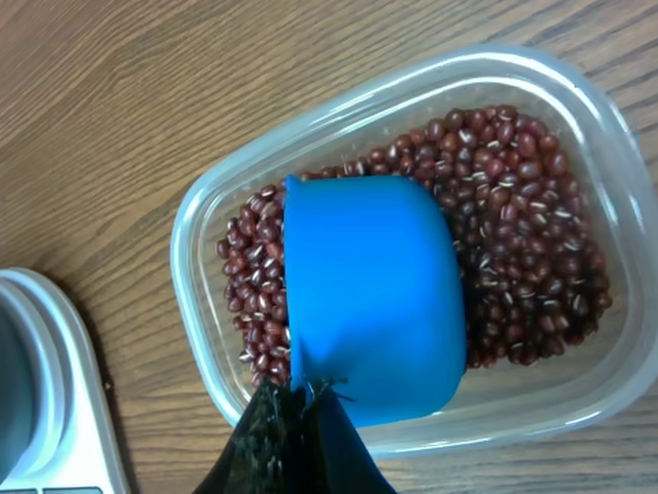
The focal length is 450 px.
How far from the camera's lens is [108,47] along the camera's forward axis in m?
0.279

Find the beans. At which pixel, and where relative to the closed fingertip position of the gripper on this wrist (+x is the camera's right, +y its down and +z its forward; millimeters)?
(531, 247), offset (73, -34, 60)

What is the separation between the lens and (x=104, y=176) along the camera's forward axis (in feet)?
0.949

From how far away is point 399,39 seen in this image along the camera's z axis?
0.205 metres

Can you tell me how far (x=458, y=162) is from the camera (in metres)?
0.161

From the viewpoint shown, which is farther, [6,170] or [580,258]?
[6,170]

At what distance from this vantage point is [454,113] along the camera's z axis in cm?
15.4

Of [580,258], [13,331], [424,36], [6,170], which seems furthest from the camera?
[6,170]

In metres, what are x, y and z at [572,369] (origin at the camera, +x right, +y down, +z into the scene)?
(0.073, 0.037, 0.137)

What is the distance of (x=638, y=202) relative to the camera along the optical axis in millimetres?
115

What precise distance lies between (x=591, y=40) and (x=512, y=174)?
7.2 centimetres

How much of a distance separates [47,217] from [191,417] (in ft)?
0.598

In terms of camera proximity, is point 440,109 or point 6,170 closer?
point 440,109

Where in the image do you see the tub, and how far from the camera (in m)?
[640,206], 0.115 m

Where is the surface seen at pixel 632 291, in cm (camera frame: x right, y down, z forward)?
(8.1, 1.2, 12.2)

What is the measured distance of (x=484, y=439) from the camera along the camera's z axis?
0.136m

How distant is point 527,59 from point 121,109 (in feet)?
0.811

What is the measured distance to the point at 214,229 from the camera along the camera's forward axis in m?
0.179

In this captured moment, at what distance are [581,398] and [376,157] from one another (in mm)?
102

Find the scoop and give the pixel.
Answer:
(373, 294)
